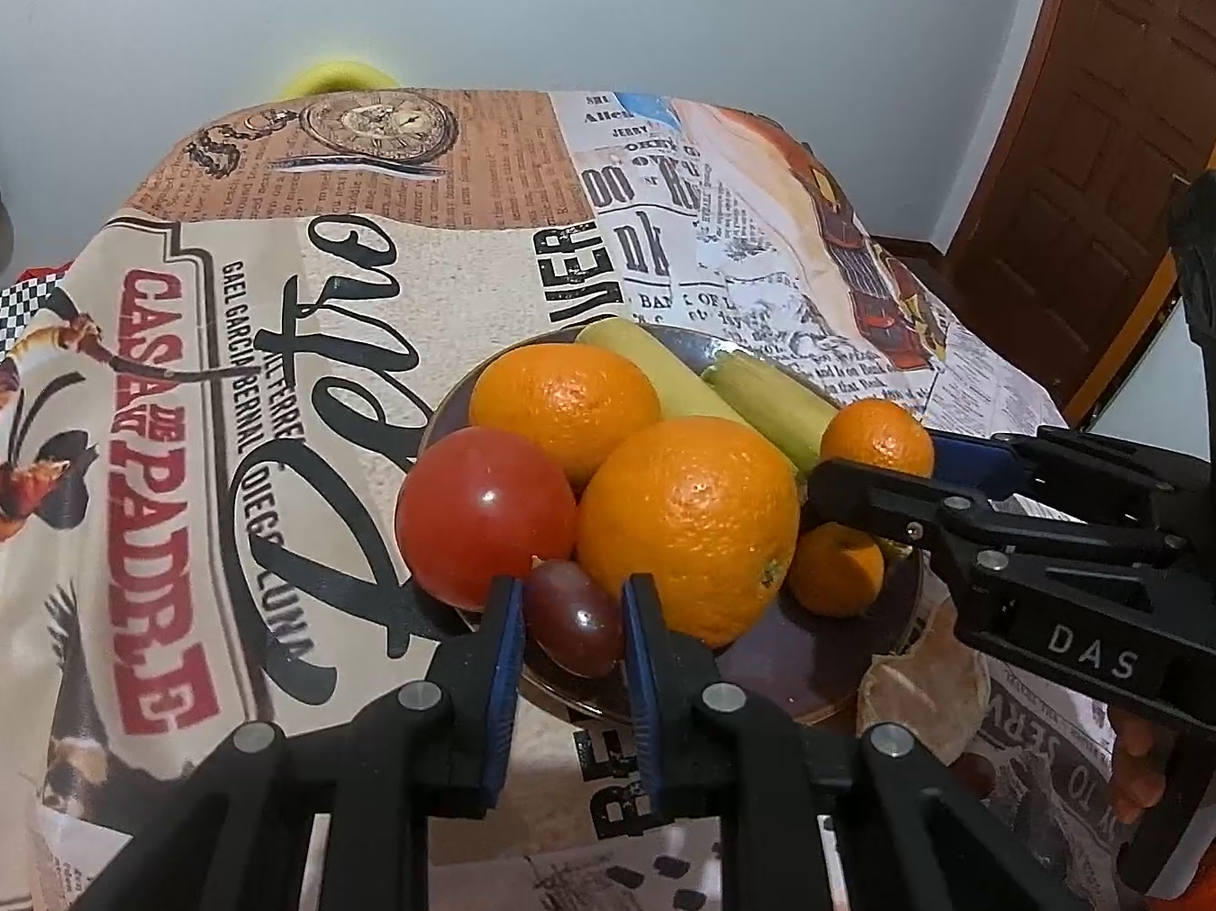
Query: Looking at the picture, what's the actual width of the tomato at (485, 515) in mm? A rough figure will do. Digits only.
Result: 46
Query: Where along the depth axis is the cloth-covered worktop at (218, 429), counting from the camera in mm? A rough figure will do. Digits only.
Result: 203
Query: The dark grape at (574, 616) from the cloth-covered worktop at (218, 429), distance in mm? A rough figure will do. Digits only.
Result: 184
